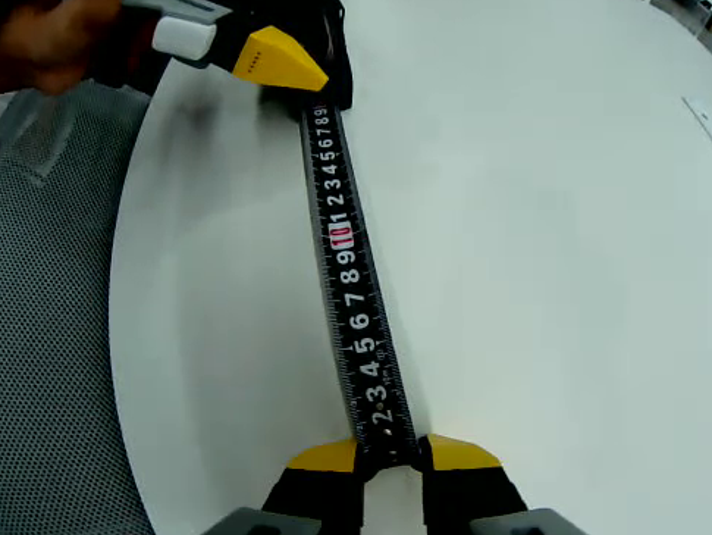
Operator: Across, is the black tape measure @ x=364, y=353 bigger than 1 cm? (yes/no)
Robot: yes
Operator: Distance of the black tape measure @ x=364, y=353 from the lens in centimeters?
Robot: 11.8
